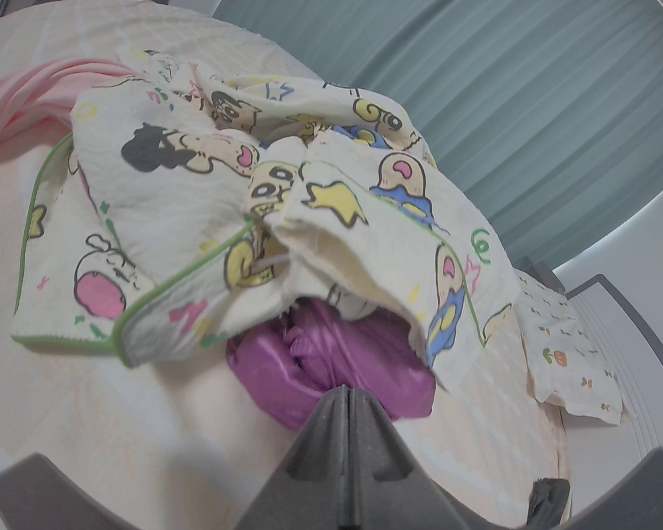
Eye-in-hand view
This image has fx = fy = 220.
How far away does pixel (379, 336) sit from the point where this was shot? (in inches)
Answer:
I'd estimate 3.9in.
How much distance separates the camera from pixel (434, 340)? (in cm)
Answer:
It's about 7.8cm away.
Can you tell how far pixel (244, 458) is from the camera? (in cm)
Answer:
Depth: 7.4cm.
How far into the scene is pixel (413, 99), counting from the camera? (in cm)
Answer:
Roughly 103.1cm.
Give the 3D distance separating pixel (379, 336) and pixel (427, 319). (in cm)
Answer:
Looks like 3.8cm.
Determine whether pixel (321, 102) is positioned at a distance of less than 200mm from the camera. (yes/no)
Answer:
Yes
